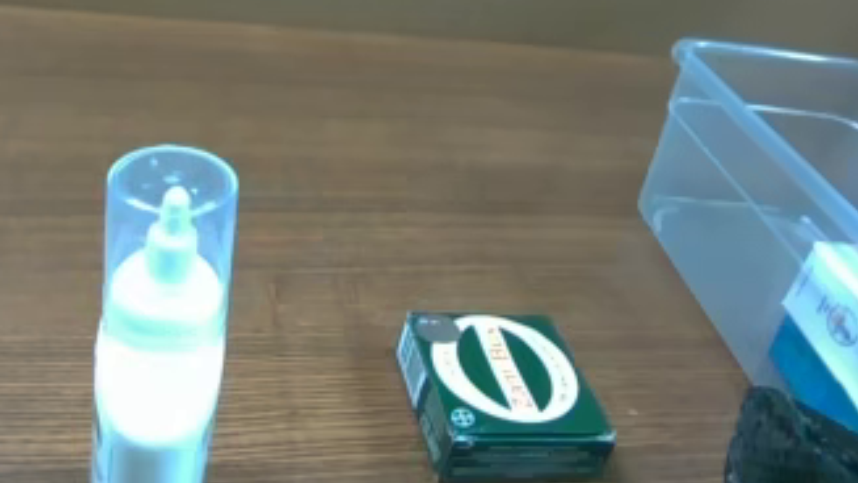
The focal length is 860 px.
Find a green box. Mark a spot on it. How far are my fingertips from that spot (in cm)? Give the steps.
Where the fingertips would meet: pixel (316, 430), depth ≈ 9.5 cm
Green box: pixel (512, 418), depth ≈ 30.1 cm
Forward = object depth - fingertip depth = 30.1 - 9.5 = 20.6 cm
Right of the fingertips ≈ 6.8 cm
Down from the fingertips ≈ 6.9 cm
Total distance = sqrt(forward^2 + right^2 + down^2) = sqrt(20.6^2 + 6.8^2 + 6.9^2) = 22.8 cm
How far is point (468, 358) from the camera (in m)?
0.32
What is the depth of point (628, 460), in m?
0.33
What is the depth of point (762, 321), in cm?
37.5
